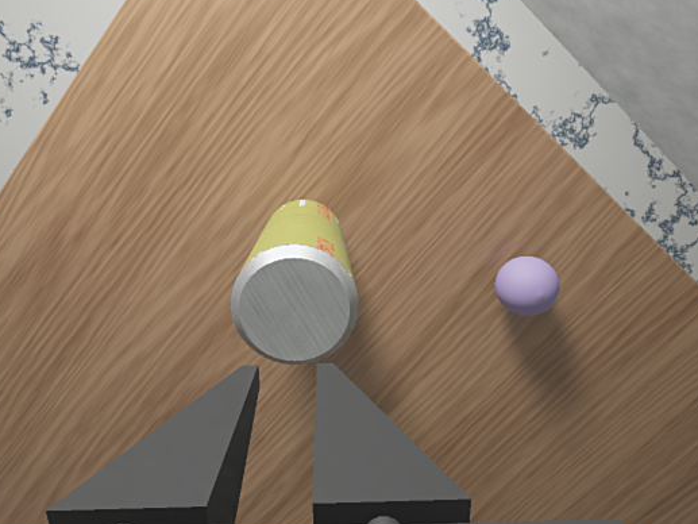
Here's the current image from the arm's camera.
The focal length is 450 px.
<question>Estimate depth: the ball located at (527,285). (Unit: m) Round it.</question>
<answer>around 0.29 m</answer>
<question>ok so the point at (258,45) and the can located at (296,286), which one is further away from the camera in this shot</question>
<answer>the point at (258,45)</answer>
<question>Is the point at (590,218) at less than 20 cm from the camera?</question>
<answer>no</answer>
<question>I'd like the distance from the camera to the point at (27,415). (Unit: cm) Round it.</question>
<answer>around 33 cm</answer>
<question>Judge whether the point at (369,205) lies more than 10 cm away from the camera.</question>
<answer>yes</answer>
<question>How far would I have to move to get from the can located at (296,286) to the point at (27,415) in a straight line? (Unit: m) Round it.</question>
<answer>around 0.29 m</answer>
